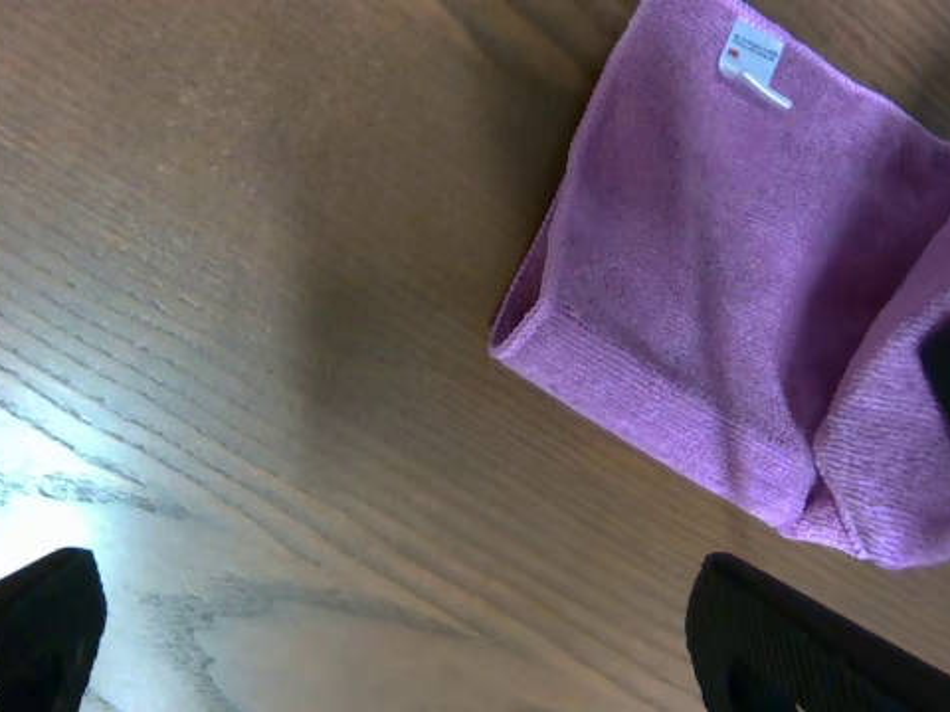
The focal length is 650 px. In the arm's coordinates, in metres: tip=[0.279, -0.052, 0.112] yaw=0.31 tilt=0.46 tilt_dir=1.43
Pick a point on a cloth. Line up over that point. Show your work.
Cloth: at (768, 238)
Going straight down, the gripper lands at: (308, 439)
Error right in the picture: about 0.155 m
Error up in the picture: about 0.070 m
Picture right, in the arm's axes = (cos(yaw), sin(yaw)) = (cos(0.31), sin(0.31)) = (0.952, 0.305)
Picture up, in the arm's axes = (-sin(yaw), cos(yaw)) = (-0.305, 0.952)
Move = error right * picture right + error up * picture up = 0.155 * (0.952, 0.305) + 0.070 * (-0.305, 0.952) = (0.126, 0.114) m
New position = tip + move = (0.279, -0.052) + (0.126, 0.114) = (0.405, 0.062) m
Distance to move = sqrt(0.126^2 + 0.114^2) = 0.170 m
Lined up to begin with (within 0.02 m)? 0.170 >= 0.02, so no
